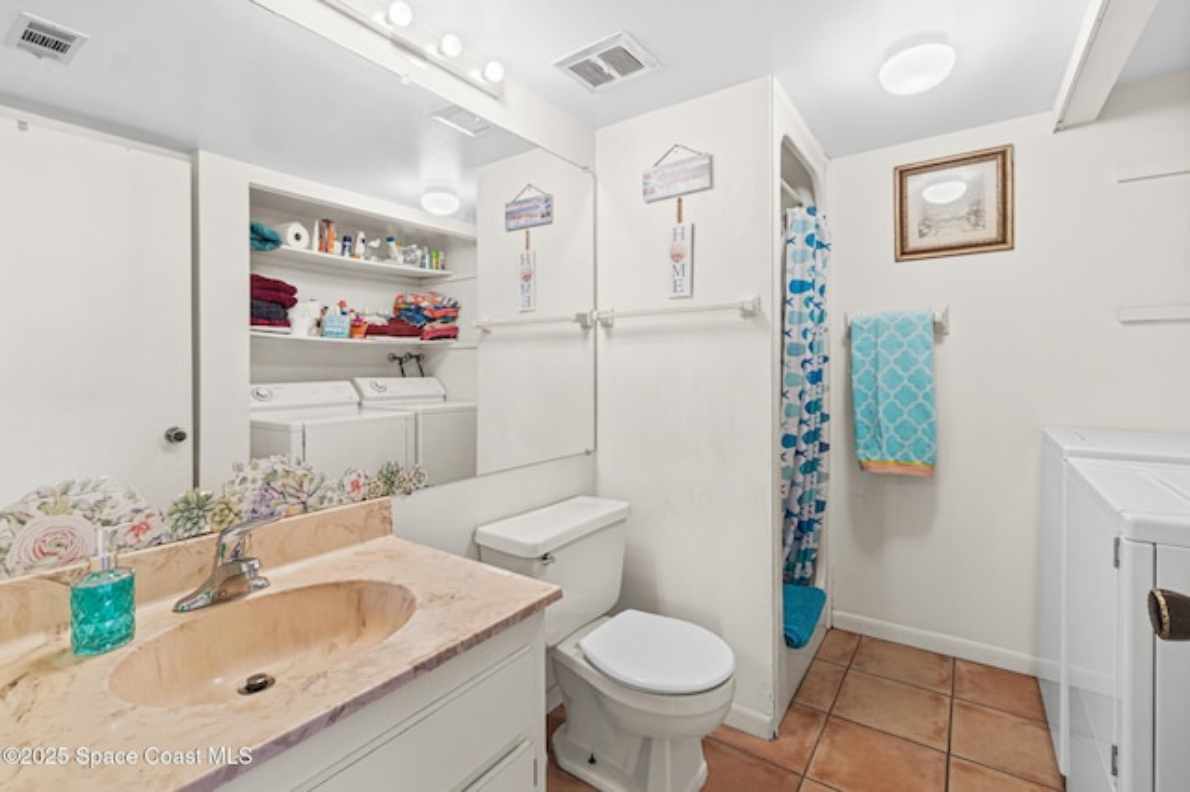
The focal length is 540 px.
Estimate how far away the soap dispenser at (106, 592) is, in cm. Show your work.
Opposite edges: (101, 526), (103, 654)
Physical size ≈ 21.0 cm
Apparent size = sqrt((103 - 101)^2 + (654 - 526)^2) = 128 px
Depth = focal length * physical size / apparent size = 540 * 21.0 / 128 = 88.6 cm
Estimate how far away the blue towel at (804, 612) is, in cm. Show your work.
Opposite edges: (801, 584), (801, 649)
Physical size ≈ 25.3 cm
Apparent size = 649 - 584 = 65 px
Depth = focal length * physical size / apparent size = 540 * 25.3 / 65 = 210.2 cm
